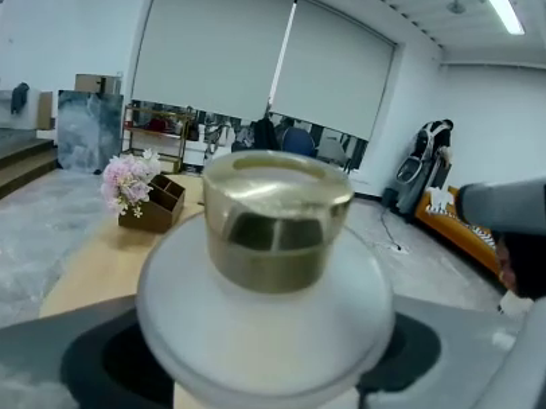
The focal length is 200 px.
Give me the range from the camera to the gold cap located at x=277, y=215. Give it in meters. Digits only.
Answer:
0.060
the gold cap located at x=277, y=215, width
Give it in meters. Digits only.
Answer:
0.048
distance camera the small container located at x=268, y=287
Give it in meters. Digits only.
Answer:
0.063
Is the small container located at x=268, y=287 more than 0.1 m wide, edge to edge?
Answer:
No
